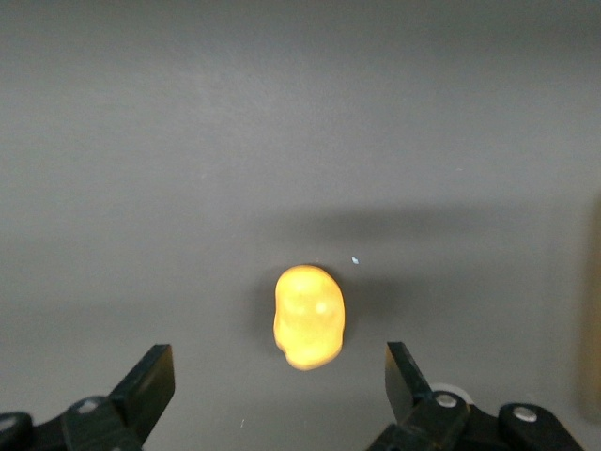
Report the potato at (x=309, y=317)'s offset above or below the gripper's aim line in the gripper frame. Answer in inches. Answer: It's 0.9 in down.
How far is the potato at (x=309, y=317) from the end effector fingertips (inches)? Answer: The gap is 5.6 in.
